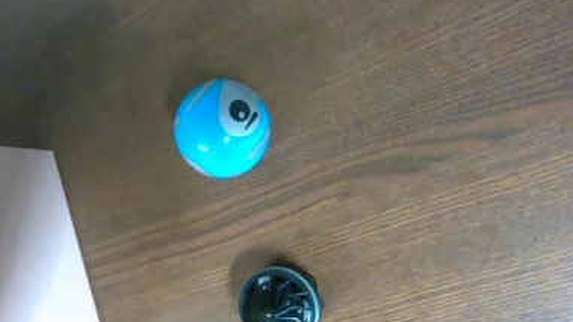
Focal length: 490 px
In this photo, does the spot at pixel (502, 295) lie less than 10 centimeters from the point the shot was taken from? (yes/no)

no

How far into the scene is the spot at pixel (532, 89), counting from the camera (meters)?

0.289 meters

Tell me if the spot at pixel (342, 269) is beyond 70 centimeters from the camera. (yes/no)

no

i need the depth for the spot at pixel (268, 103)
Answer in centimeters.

33.3 centimeters

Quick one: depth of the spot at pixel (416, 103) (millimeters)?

306 millimeters

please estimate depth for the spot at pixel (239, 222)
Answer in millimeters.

335 millimeters

